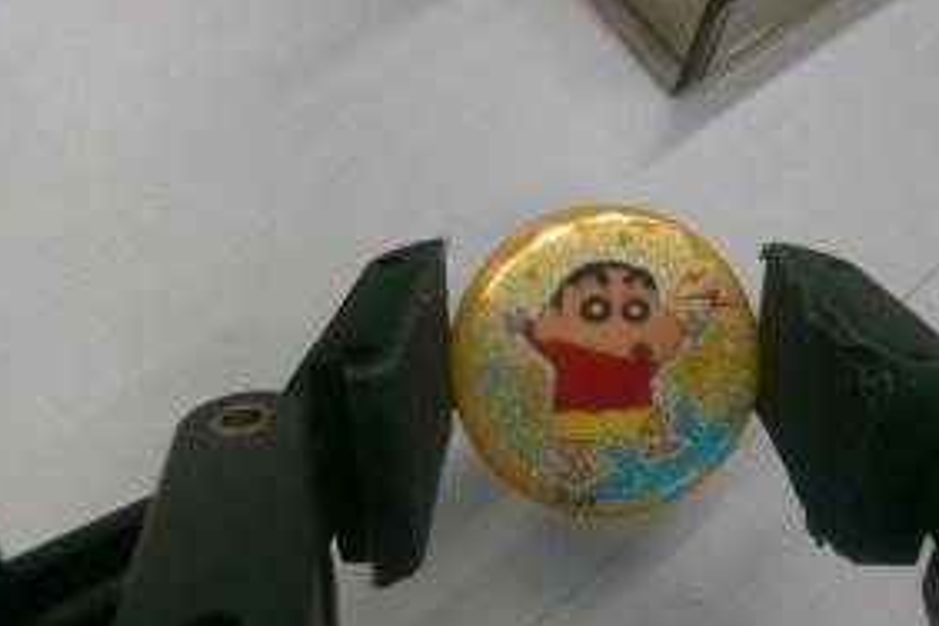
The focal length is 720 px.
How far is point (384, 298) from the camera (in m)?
0.095
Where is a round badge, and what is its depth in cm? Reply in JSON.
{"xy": [601, 327], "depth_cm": 10.4}
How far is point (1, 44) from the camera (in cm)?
15.7
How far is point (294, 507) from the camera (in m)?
0.065
